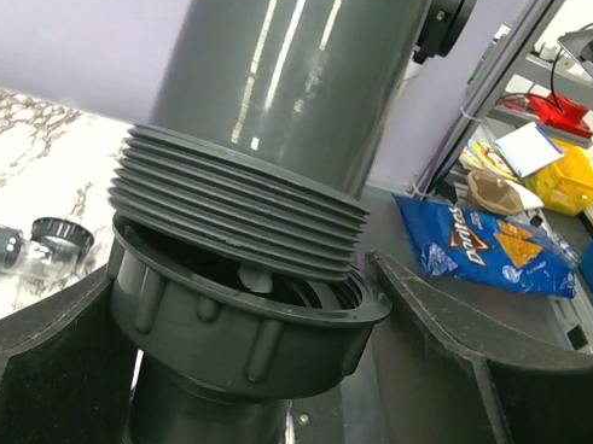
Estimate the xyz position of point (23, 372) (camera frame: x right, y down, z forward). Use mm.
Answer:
(-42, 23, 71)

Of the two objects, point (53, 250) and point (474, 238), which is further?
point (474, 238)

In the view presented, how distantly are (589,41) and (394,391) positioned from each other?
0.582 metres

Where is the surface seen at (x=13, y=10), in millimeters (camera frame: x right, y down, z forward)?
(-431, -323, 684)

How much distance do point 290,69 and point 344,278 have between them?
0.149 ft

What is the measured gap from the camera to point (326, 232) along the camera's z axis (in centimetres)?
9.6

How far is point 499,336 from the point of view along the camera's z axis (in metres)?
0.084

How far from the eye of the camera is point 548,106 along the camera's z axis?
4.425ft

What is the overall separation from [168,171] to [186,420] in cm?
5.9

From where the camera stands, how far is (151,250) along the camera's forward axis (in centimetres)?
9.6

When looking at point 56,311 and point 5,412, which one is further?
point 56,311

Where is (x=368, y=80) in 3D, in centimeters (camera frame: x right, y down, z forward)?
(1.6, -3.1, 10.1)

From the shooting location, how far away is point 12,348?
0.074 meters

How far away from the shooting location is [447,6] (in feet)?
1.355

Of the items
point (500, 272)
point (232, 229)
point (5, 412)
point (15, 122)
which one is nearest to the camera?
point (5, 412)

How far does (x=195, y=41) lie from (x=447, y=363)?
0.081 m

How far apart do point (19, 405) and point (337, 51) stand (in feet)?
0.275

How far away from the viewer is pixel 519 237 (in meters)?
0.832

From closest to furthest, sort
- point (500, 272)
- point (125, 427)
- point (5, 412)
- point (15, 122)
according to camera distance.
point (5, 412), point (125, 427), point (15, 122), point (500, 272)

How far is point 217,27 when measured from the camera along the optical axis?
98mm

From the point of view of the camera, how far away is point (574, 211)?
9.156ft

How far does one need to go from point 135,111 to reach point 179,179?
773 millimetres

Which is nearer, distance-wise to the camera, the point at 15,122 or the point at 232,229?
the point at 232,229
